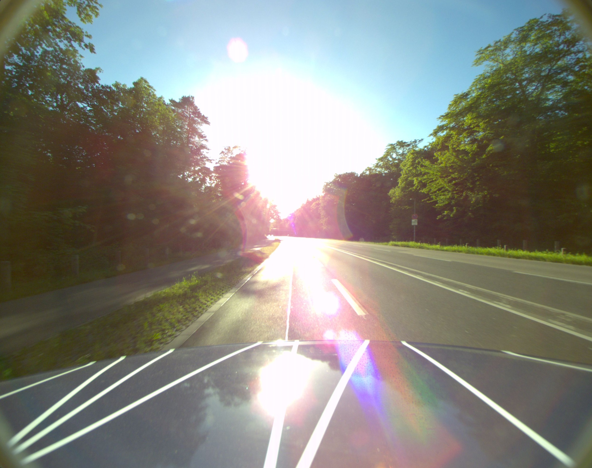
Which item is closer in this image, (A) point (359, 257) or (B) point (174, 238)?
(A) point (359, 257)

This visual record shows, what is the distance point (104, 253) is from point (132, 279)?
3.08 metres

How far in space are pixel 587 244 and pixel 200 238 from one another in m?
26.2

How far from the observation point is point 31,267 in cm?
670

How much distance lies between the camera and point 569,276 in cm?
695

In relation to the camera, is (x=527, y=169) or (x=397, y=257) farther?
(x=527, y=169)

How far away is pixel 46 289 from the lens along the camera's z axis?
5977mm

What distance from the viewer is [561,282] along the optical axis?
622cm

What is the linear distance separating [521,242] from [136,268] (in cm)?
2411

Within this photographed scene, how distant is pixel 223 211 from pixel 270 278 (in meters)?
20.5

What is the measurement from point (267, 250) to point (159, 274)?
1277 centimetres

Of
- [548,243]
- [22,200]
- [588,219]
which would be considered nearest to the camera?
[22,200]

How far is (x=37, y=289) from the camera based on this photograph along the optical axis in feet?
19.5

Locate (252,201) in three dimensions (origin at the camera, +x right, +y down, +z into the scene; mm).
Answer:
(-7452, -5787, 35013)

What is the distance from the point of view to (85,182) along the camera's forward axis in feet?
38.4

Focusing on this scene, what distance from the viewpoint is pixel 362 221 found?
51.2m

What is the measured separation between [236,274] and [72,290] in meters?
4.93

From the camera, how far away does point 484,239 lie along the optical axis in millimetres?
16738

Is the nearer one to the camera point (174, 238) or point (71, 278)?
point (71, 278)

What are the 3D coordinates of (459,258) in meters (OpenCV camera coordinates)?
(9.33, 1.27, 11.97)

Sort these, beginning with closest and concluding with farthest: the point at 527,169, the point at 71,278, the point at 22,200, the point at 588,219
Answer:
the point at 71,278, the point at 22,200, the point at 588,219, the point at 527,169

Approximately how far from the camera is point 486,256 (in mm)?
11815

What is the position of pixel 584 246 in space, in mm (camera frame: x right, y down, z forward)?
(15150, 550, 10969)
